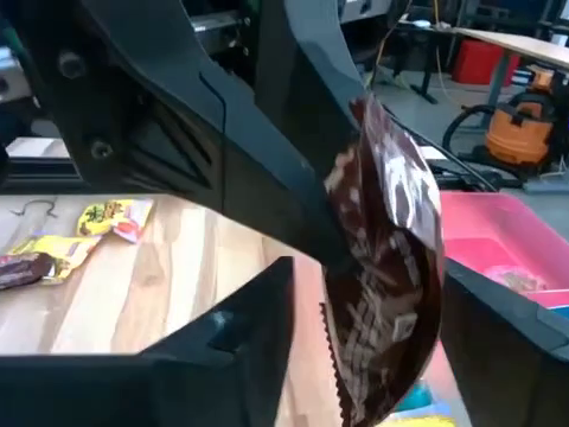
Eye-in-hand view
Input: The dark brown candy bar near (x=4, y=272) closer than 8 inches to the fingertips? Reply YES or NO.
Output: NO
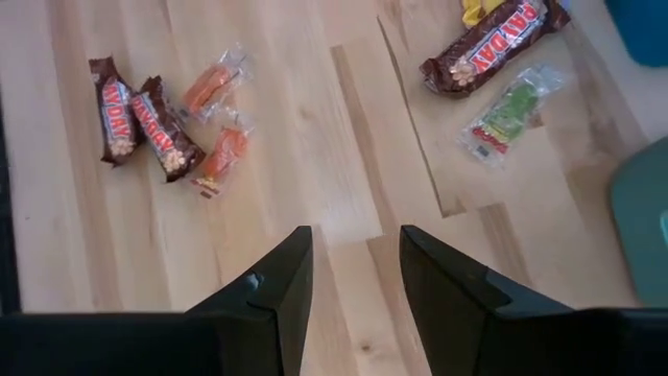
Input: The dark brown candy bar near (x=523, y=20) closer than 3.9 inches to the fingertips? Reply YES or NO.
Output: NO
